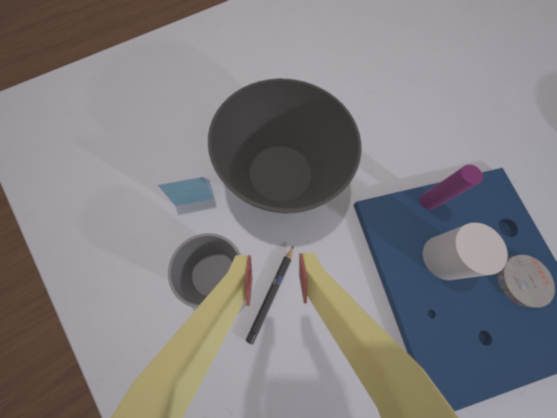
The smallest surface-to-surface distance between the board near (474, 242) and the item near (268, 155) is 1.6 inches.
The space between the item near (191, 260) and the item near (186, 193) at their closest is 2.0 inches.
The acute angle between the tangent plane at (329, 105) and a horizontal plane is 76 degrees.
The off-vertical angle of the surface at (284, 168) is 90 degrees.
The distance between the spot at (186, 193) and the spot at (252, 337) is 5.9 inches.
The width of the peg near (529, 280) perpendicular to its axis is 2.0 inches.
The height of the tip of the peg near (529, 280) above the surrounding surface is 0.3 inches.
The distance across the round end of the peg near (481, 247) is 1.8 inches.
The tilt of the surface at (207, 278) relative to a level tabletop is 0 degrees.
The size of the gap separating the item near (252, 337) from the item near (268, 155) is 1.5 inches.
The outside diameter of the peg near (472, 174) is 0.8 inches.
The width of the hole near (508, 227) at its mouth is 0.8 inches.
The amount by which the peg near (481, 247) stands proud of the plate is 2.0 inches.
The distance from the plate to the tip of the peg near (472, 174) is 2.6 inches.
